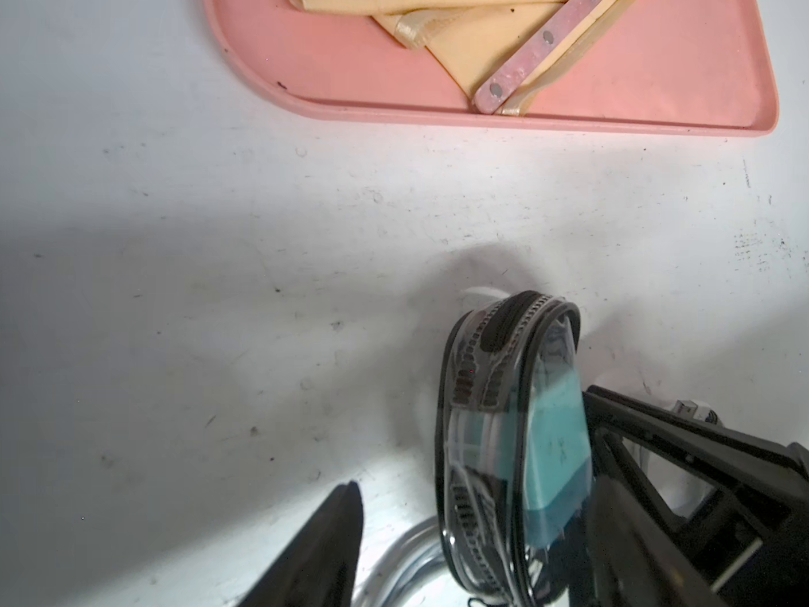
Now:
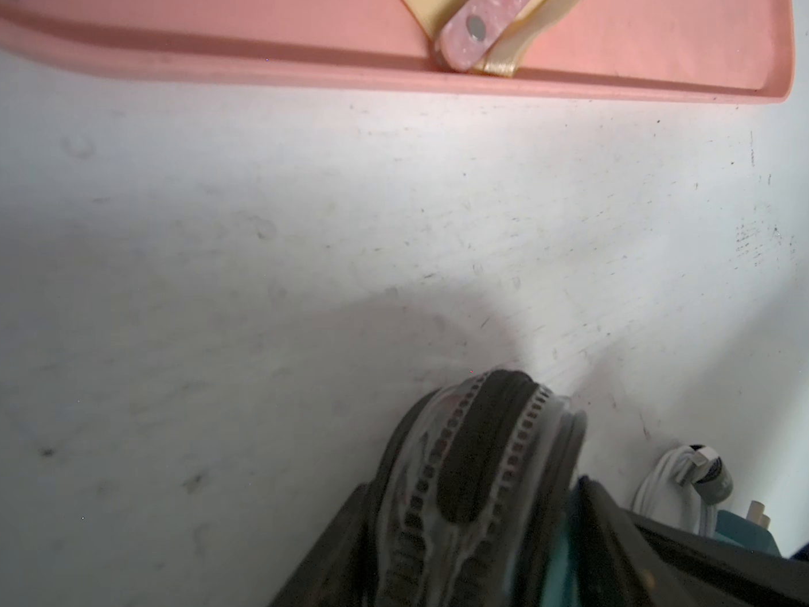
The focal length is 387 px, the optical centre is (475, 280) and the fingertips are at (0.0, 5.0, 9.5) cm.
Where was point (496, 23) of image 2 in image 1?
[508, 87]
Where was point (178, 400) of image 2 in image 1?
[332, 279]
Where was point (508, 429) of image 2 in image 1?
[523, 311]
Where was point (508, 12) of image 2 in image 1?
[516, 80]
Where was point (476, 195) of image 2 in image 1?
[499, 190]
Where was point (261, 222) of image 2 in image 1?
[375, 194]
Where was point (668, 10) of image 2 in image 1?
[647, 72]
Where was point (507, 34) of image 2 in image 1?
[516, 92]
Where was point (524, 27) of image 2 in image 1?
[528, 88]
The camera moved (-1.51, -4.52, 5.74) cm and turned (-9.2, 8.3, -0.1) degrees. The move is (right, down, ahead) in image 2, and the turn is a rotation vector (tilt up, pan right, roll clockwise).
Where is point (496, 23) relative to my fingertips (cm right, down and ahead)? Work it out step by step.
In image 1: (508, 87)
Lens distortion: small
Corrected for the turn = (508, 87) rotated by (9.2, -8.3, 0.1) degrees = (453, 2)
Disparity in x = 453 - 496 = -43 px
Pixels from centre = 453 - 475 = -22 px
Depth = (focal length * move right - pixels from centre * move ahead) / disparity = (387 * (-1.51) - (-22) * 5.74) / (-43) = (-584.37 - (-126.28)) / (-43) = -458.09 / (-43) = 10.7 cm
Right of the camera ~ 0.6 cm
Down from the camera ~ -6.7 cm
Offset = (right, down, depth) - fingertips = (0.6, -6.7, 10.7) - (0.0, 5.0, 9.5) = (0.6, -11.7, 1.2) cm
Would closing now pinch that exact spot? no
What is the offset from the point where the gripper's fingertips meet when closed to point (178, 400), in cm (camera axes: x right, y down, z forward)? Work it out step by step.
In image 1: (332, 279)
Lens distortion: small
Corrected for the turn = (332, 279) rotated by (9.2, -8.3, 0.1) degrees = (262, 214)
Disparity in y = 214 - 400 = -186 px
Pixels from centre = 214 - 280 = -66 px
Depth = (focal length * move down - pixels from centre * move ahead) / disparity = (387 * (-4.52) - (-66) * 5.74) / (-186) = (-1749.24 - (-378.84)) / (-186) = -1370.4 / (-186) = 7.4 cm
Right of the camera ~ -5.7 cm
Down from the camera ~ 2.1 cm
Offset = (right, down, depth) - fingertips = (-5.7, 2.1, 7.4) - (0.0, 5.0, 9.5) = (-5.7, -2.9, -2.1) cm
Would closing now pinch that exact spot? no
